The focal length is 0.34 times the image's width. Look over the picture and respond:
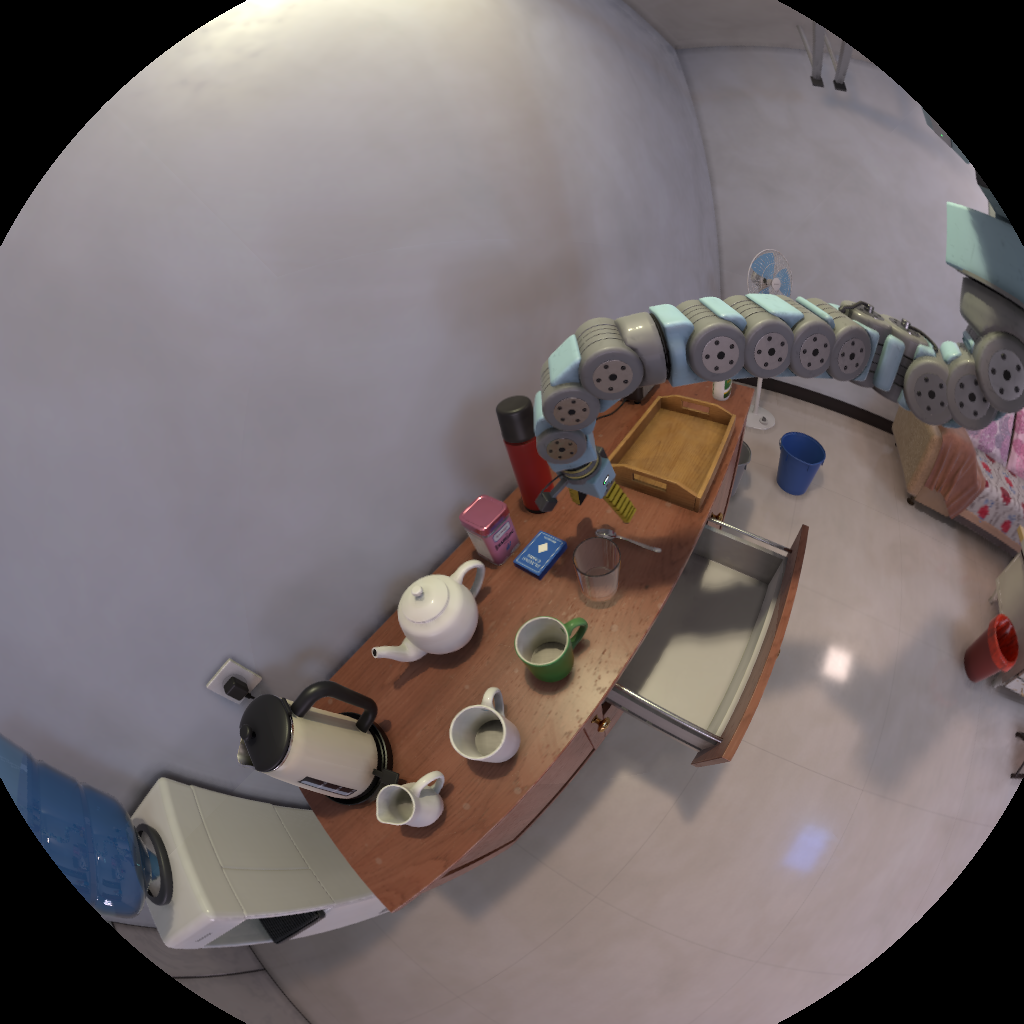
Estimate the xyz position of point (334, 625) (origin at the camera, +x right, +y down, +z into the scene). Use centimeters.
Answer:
(-34.6, 22.1, 59.2)

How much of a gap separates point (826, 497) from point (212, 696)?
257.4cm

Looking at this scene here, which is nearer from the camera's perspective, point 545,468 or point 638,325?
point 638,325

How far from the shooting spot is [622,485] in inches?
30.26

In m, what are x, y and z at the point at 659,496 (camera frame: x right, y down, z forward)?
(0.321, -0.034, 0.709)

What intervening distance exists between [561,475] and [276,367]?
45.6 centimetres

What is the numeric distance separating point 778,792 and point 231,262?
6.177 feet

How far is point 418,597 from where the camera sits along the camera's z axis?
1.744 ft

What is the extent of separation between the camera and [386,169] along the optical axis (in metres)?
0.337

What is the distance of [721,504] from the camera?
107.5cm

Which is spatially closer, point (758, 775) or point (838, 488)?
point (758, 775)

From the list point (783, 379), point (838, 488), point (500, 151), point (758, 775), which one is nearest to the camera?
point (500, 151)

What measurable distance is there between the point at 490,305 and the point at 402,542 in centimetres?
50.8

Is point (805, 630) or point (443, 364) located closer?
point (443, 364)

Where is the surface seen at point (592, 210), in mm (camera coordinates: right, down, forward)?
(228, -853, 703)

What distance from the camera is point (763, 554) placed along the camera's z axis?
0.670 meters

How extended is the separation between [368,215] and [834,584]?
6.653 ft

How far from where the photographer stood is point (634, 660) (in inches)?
27.62

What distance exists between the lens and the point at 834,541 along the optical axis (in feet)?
4.019

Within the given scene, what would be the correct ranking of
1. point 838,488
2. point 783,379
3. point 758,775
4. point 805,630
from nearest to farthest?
point 758,775
point 805,630
point 838,488
point 783,379

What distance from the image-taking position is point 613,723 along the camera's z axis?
94.4 cm

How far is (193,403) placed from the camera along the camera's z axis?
0.302m

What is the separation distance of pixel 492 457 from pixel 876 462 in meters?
2.602
